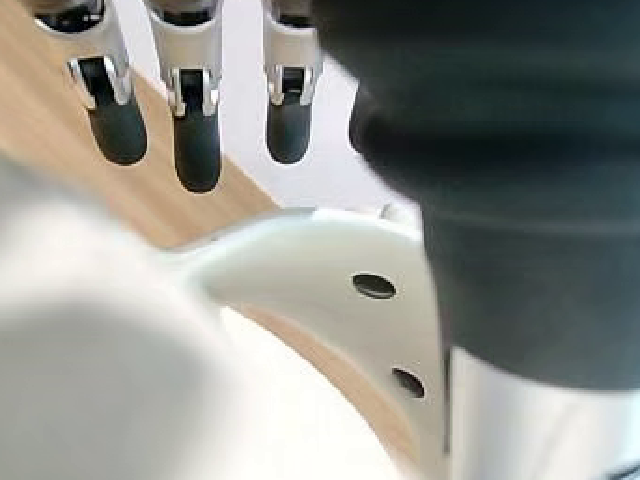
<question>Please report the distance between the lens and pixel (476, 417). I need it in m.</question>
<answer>Estimated at 0.067 meters.</answer>
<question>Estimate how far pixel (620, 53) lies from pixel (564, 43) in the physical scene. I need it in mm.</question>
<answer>Roughly 4 millimeters.</answer>
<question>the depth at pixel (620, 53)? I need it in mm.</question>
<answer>43 millimeters, roughly.</answer>
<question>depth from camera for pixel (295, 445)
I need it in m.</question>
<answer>It's 0.124 meters away.</answer>
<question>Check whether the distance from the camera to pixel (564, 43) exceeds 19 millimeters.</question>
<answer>Yes</answer>
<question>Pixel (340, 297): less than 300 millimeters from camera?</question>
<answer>Yes</answer>
